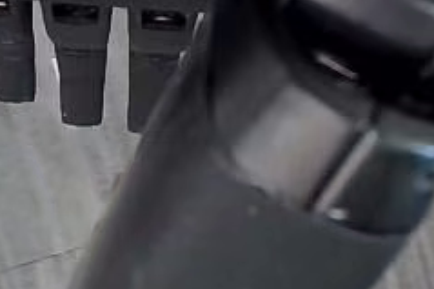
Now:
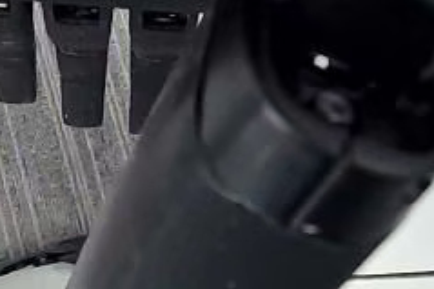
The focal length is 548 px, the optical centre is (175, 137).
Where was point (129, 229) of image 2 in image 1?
on the gripper
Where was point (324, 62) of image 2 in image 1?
on the gripper
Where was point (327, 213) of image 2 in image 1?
on the gripper
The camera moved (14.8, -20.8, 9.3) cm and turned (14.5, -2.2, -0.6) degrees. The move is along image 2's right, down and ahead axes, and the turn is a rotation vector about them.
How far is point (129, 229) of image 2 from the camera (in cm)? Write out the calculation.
Same point in image 1: it moves with the camera, so can't triangulate
Depth by eye ≈ 6.1 cm
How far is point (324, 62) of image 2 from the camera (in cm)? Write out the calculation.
Same point in image 1: it moves with the camera, so can't triangulate
Depth by eye ≈ 5.4 cm
